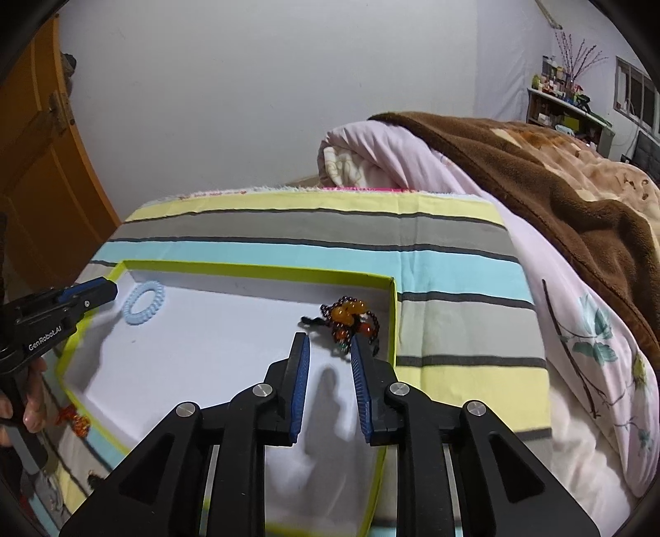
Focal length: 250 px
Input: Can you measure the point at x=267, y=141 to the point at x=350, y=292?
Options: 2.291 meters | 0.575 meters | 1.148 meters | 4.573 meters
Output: 1.148 meters
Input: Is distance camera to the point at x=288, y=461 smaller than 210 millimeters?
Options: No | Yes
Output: Yes
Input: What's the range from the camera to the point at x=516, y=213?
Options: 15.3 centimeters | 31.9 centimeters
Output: 31.9 centimeters
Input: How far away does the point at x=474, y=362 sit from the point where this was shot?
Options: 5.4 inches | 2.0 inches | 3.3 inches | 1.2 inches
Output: 5.4 inches
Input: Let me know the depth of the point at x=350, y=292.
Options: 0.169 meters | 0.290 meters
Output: 0.169 meters
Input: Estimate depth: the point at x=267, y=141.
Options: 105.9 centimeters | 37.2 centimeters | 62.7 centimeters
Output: 105.9 centimeters
